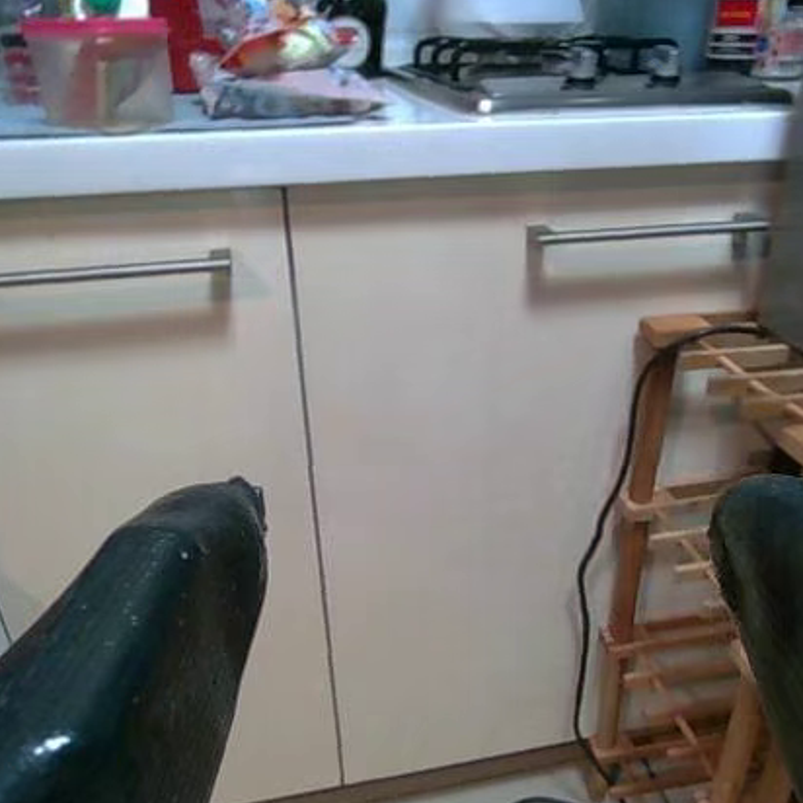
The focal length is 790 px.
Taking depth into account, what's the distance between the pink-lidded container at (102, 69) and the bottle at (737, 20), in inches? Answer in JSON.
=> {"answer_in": 28.1}
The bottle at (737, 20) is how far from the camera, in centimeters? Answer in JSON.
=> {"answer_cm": 89.3}
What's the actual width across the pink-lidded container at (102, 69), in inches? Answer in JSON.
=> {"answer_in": 3.4}
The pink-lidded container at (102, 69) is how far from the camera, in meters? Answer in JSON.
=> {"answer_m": 0.521}
